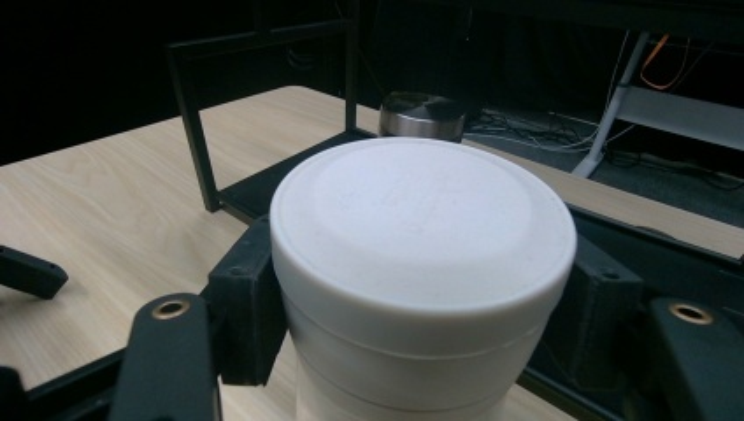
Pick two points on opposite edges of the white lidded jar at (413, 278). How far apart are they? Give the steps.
Real size ≈ 5.0 cm
Endpoints: (278, 278), (567, 278)
Apparent size = 567 − 278 = 289 px
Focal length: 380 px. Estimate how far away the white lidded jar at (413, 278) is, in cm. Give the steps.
Distance = focal length × real size ÷ apparent size = 380 × 5.0 ÷ 289 = 6.6 cm
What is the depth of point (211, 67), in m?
1.197
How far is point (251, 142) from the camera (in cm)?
46.5
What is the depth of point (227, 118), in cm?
52.3
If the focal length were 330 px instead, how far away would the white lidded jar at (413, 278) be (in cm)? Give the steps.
Distance = focal length × real size ÷ apparent size = 330 × 5.0 ÷ 289 = 5.7 cm
